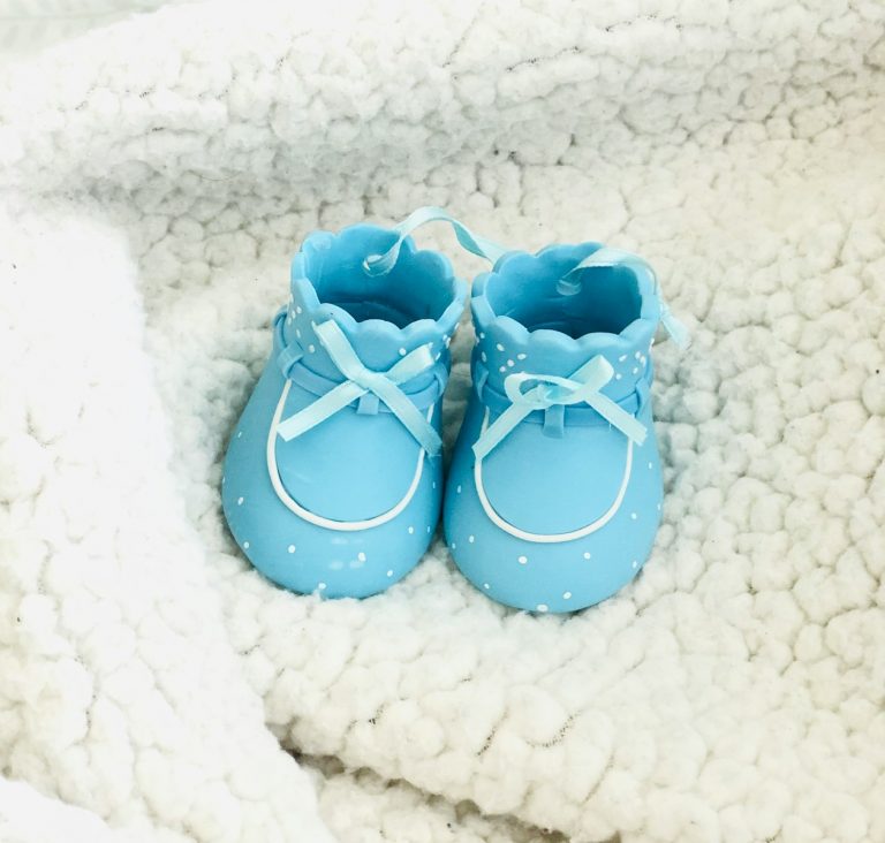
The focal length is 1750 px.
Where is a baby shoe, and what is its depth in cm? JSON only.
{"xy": [346, 416], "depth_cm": 27.0}
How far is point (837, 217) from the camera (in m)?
0.29
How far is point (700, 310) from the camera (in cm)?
29.8
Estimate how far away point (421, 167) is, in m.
0.31
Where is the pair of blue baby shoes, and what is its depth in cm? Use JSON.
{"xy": [513, 440], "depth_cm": 27.1}
